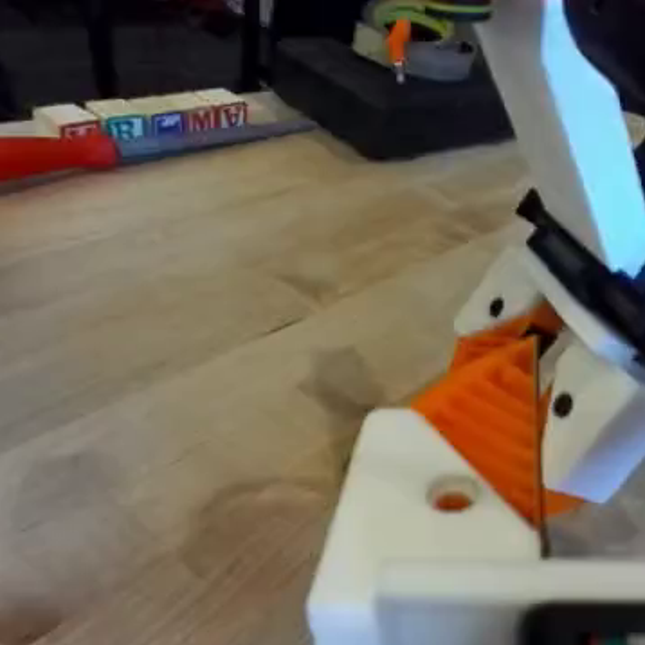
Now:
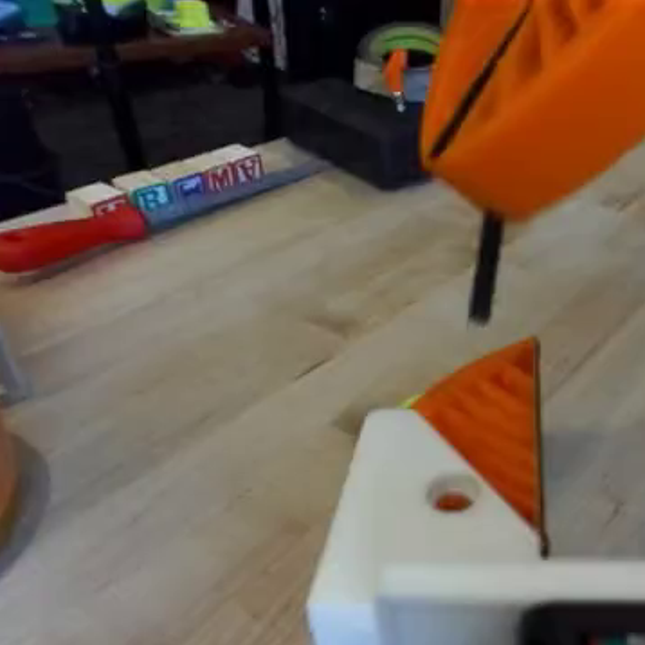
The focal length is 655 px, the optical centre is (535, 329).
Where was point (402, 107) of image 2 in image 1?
[402, 78]
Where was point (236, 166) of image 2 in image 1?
[220, 111]
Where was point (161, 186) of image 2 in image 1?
[137, 118]
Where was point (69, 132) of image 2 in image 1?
[26, 52]
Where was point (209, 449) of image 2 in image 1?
[164, 396]
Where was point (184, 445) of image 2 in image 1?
[137, 389]
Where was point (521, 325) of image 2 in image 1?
hidden
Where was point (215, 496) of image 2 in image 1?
[165, 445]
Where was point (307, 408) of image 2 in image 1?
[271, 367]
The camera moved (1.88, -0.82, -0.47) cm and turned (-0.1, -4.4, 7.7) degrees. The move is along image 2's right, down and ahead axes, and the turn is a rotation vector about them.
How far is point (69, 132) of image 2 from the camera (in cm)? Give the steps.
Match in image 1: (26, 52)
Lens distortion: small
Corrected for the turn = (26, 52) rotated by (0.1, 4.4, -7.7) degrees = (72, 130)
Shift in x = 72 − 69 = 3 px, too small to triangulate
Estimated depth ≈ 241.2 cm
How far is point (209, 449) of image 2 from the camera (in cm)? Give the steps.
Match in image 1: (164, 396)
Lens distortion: small
Corrected for the turn = (164, 396) rotated by (0.1, 4.4, -7.7) degrees = (239, 436)
Shift in x = 239 − 209 = 30 px
Pixels from centre = 239 − 535 = -296 px
Depth = (focal length × move right − pixels from centre × move ahead) ÷ shift = (655 × 1.88 − (-296) × (-0.47)) ÷ 30 = (1231.4 − 139.12) ÷ 30 = 1092.28 ÷ 30 = 36.4 cm
